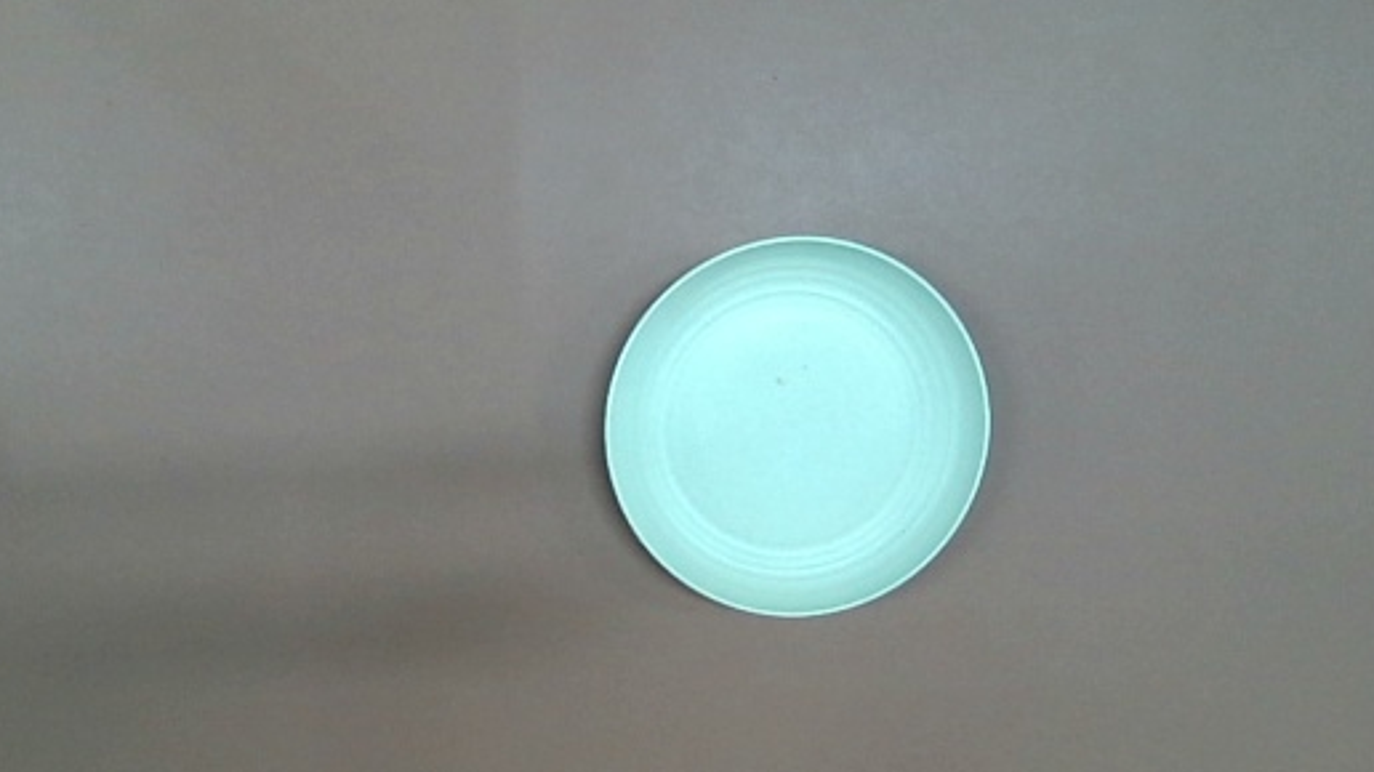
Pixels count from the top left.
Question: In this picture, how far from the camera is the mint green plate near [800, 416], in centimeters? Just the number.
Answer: 61.4

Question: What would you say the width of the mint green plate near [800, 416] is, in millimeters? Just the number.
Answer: 223

